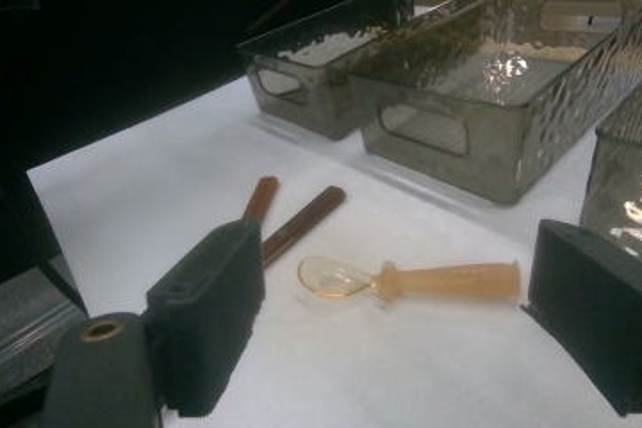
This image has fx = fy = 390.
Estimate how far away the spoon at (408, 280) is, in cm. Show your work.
Real span ≈ 13.5 cm
Opposite edges: (300, 277), (517, 283)
Apparent span = sqrt((517 - 300)^2 + (283 - 277)^2) = 217 px
Distance from the camera = focal length * real span / apparent span = 390 * 13.5 / 217 = 24.3 cm
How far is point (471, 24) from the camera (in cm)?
41.1
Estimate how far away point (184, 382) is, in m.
0.066
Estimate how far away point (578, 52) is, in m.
0.417
